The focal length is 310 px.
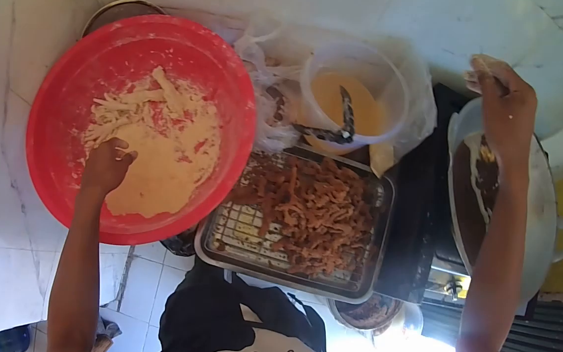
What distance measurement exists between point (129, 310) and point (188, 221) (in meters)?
0.98

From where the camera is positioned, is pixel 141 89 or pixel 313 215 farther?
pixel 141 89

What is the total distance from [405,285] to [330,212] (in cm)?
20.3

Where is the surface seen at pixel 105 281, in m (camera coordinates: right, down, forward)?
(-0.679, 0.420, 0.997)

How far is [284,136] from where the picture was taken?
0.61 metres

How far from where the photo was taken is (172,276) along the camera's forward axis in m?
1.20

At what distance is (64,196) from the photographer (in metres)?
0.46

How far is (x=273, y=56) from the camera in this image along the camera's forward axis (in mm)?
672

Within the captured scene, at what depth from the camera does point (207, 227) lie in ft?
1.93

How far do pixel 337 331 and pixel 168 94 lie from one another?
121.6cm

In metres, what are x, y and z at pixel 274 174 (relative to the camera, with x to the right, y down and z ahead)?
(-0.016, -0.002, 0.647)

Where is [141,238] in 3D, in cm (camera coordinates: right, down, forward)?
(-21.5, 9.7, 42.9)

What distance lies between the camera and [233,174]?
18.70 inches

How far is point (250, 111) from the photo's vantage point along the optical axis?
0.50 metres

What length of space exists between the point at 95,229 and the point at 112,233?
4.3 cm

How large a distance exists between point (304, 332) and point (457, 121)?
45.7cm

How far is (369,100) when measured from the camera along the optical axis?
66.3 cm

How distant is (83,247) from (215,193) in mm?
216

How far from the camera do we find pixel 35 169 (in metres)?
0.42
